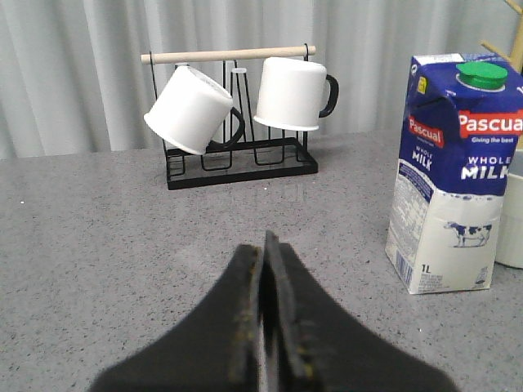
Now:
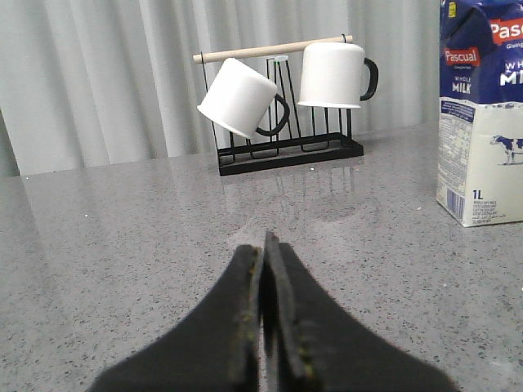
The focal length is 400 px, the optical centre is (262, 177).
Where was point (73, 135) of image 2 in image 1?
[0, 123]
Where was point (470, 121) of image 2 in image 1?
[426, 199]
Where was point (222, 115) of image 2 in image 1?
[171, 130]
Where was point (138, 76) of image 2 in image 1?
[77, 61]
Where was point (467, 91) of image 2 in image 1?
[426, 165]
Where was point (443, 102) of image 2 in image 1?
[401, 164]
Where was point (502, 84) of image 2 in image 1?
[462, 178]
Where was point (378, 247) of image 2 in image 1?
hidden
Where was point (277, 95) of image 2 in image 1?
[233, 109]
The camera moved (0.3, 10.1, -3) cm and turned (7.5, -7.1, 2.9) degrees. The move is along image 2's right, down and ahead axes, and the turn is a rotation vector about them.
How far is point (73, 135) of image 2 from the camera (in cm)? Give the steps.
In image 1: (0, 123)
Lens distortion: small
With the camera's turn undone = (0, 123) rotated by (-7.5, 7.1, -2.9) degrees = (66, 189)
Shift in y = 189 - 135 = 54 px
Pixels from centre = 189 - 177 = 12 px
Depth = (focal length · move down - pixels from centre · move ahead) / shift = (400 · 10.1 - 12 · (-3)) / 54 = (4040 - (-36)) / 54 = 4076 / 54 = 75.5 cm
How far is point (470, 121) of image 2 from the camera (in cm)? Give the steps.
In image 1: (426, 199)
Lens distortion: small
With the camera's turn undone = (426, 199) rotated by (-7.5, 7.1, -2.9) degrees = (493, 245)
Shift in y = 245 - 121 = 124 px
Pixels from centre = 245 - 177 = 68 px
Depth = (focal length · move down - pixels from centre · move ahead) / shift = (400 · 10.1 - 68 · (-3)) / 124 = (4040 - (-204)) / 124 = 4244 / 124 = 34.2 cm
